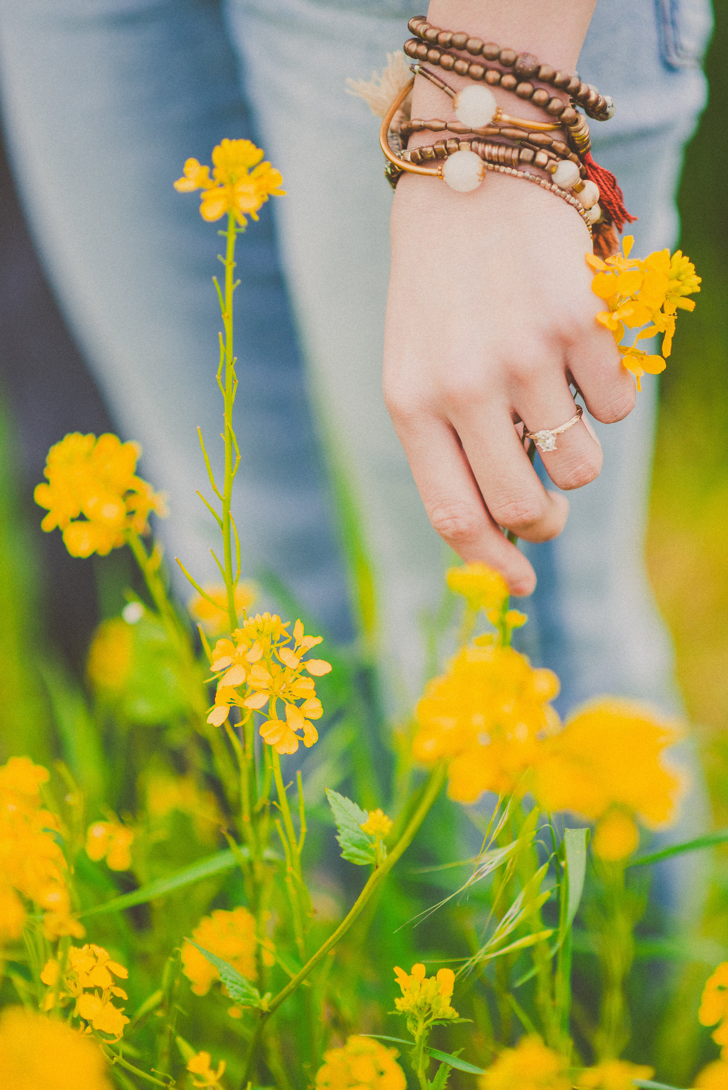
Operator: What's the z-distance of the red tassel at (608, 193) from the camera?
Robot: 28.5 cm
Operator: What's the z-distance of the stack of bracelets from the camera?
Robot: 26.7 cm
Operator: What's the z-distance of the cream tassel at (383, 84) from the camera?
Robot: 29.6 cm
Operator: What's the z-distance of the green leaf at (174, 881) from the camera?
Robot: 28.7 cm
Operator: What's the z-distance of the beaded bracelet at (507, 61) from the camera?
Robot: 25.9 cm
